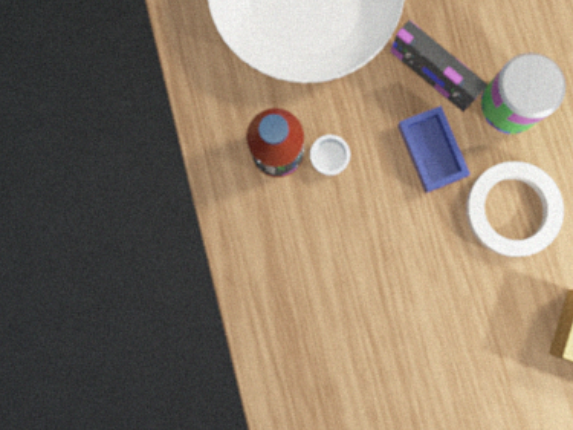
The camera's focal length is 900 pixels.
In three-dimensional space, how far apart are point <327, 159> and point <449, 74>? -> roughly 0.179 metres
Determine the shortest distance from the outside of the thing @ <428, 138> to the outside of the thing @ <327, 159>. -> roughly 0.068 metres
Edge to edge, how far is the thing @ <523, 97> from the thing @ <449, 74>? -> roughly 0.006 metres
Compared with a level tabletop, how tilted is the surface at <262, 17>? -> roughly 2°
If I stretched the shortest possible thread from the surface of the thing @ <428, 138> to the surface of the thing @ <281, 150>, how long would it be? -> roughly 0.116 metres
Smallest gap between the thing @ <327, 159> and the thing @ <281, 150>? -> roughly 0.008 metres
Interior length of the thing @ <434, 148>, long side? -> roughly 0.074 metres
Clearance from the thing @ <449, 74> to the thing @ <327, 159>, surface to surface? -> roughly 0.125 metres
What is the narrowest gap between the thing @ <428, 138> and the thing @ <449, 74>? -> roughly 0.018 metres
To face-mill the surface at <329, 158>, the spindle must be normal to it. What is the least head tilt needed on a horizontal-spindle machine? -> roughly 90°
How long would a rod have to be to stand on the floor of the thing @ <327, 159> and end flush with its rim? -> roughly 0.023 metres
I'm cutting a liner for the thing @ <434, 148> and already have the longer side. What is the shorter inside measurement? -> roughly 0.039 metres
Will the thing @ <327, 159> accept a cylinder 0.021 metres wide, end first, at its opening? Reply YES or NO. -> YES
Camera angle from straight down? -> roughly 5°
